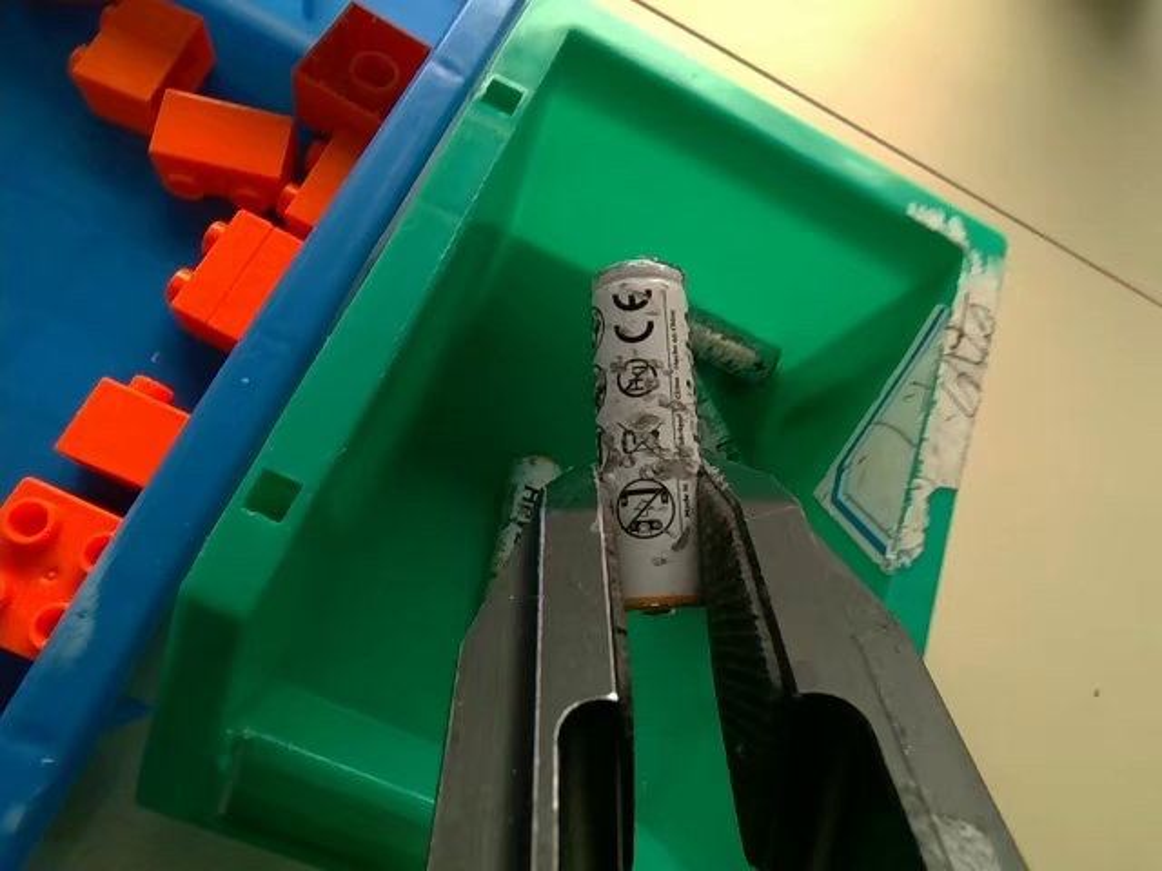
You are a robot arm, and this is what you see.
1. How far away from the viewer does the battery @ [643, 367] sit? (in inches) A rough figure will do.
4in
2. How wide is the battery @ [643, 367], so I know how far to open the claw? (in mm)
14mm
